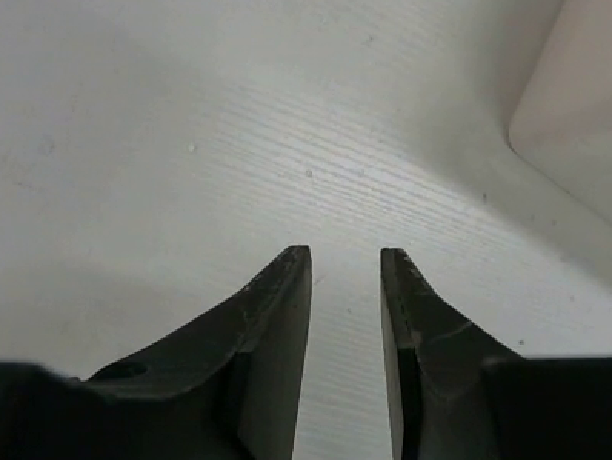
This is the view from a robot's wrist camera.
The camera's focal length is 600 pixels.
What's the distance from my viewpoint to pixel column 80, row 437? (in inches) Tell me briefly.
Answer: The distance from the camera to pixel column 80, row 437 is 1.8 inches.
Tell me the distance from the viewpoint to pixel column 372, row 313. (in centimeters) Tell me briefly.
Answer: The estimated depth of pixel column 372, row 313 from the camera is 26.4 centimeters.
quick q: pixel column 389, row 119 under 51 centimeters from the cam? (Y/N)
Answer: Y.
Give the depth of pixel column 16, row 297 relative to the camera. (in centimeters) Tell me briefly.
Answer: Measured from the camera, pixel column 16, row 297 is 22.4 centimeters away.
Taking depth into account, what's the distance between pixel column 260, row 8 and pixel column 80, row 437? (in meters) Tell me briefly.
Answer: The distance of pixel column 260, row 8 from pixel column 80, row 437 is about 0.231 meters.
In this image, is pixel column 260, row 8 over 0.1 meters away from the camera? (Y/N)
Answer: Y.
